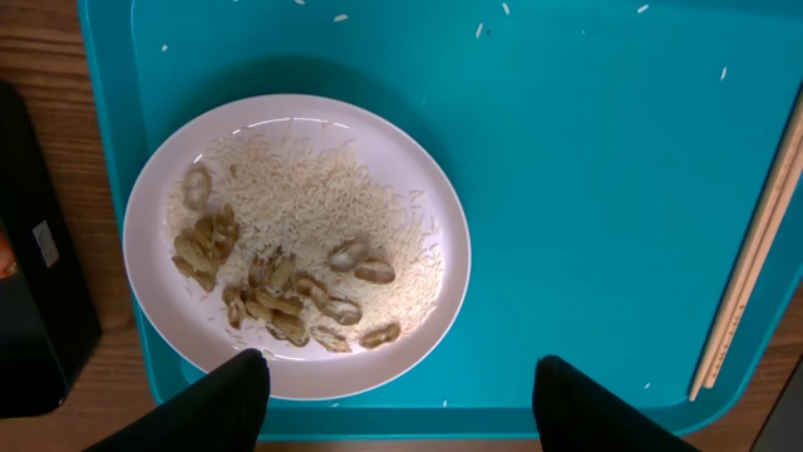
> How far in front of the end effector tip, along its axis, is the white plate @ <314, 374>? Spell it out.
thirteen centimetres
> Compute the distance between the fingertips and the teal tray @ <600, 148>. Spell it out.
twenty centimetres
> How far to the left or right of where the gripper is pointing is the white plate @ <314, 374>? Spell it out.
left six centimetres
